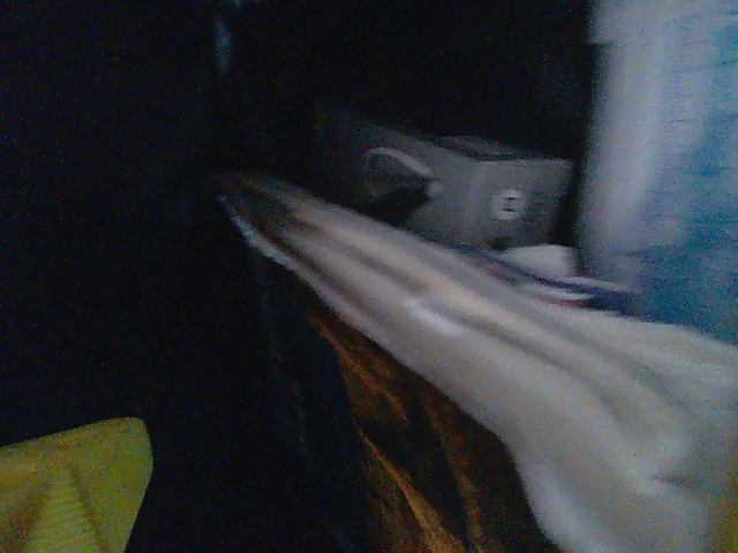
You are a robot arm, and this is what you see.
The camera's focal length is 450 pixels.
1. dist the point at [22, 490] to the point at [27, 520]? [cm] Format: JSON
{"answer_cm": 0.5}
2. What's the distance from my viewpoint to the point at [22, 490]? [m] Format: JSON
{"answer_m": 0.066}
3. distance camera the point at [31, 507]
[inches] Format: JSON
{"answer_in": 2.5}
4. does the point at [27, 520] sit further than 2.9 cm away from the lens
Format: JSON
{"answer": true}
